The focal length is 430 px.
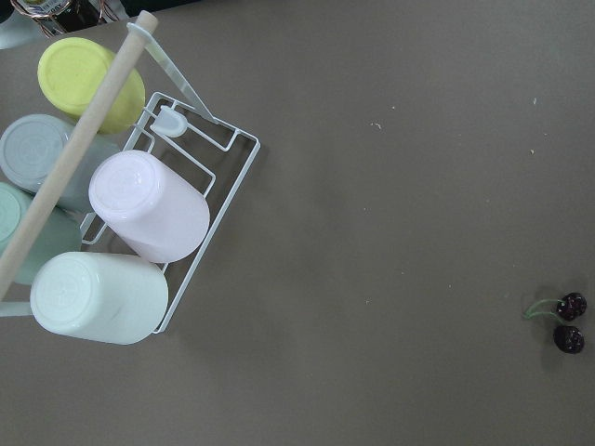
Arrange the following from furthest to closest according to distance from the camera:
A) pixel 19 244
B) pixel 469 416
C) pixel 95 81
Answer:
pixel 469 416, pixel 95 81, pixel 19 244

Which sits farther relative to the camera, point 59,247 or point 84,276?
point 59,247

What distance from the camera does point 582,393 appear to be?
1.340 ft

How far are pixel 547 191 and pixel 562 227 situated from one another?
3.8cm

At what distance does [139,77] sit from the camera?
39.9 cm

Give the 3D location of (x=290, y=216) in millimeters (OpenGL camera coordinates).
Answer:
(-8, 10, -456)

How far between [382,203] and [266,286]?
14.8 cm

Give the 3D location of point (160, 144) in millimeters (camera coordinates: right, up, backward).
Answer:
(-152, 89, -478)

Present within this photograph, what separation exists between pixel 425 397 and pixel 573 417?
13.8cm

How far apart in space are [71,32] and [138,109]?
0.755ft

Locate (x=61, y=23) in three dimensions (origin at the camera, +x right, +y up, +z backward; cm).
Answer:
(-28.4, 24.3, -51.8)

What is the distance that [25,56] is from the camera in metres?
0.504

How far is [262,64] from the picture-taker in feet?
1.588

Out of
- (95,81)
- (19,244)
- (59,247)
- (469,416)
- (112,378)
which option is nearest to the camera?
(19,244)

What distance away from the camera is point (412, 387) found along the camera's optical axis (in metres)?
0.421

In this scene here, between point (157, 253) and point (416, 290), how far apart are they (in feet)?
0.822

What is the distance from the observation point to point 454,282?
43.3cm

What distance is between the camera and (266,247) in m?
0.453

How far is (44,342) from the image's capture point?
0.455 m

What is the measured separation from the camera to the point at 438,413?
41.6 centimetres

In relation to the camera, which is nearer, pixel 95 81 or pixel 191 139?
pixel 95 81

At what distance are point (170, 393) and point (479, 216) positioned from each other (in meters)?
0.361

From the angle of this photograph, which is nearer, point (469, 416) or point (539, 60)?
point (469, 416)
